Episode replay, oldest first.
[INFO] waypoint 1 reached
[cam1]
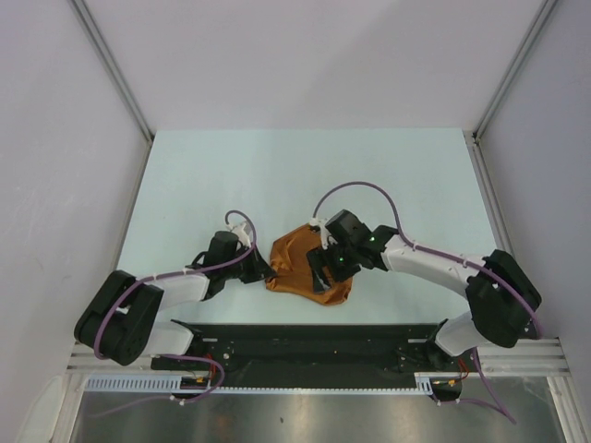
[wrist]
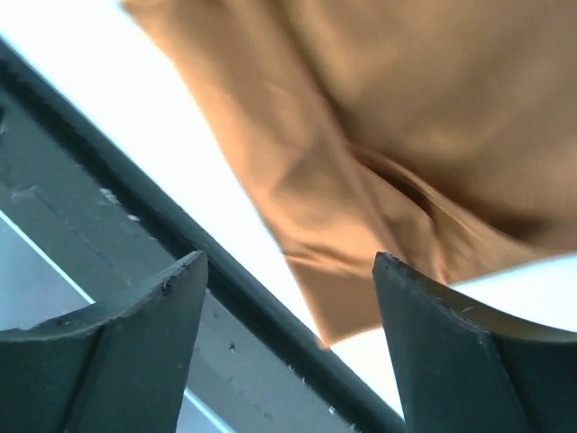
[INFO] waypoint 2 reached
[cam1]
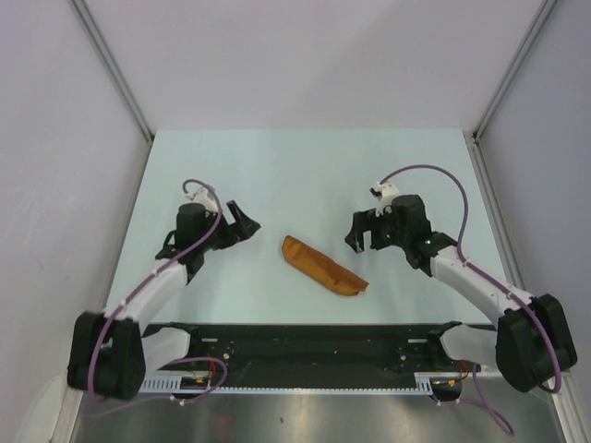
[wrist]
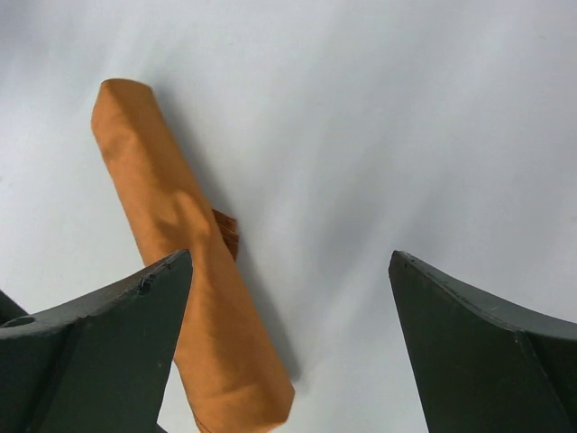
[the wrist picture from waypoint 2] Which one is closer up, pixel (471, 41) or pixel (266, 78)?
pixel (471, 41)

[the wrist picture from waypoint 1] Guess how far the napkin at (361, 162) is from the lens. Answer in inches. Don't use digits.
seven inches

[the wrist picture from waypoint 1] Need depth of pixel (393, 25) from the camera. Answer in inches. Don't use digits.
six inches

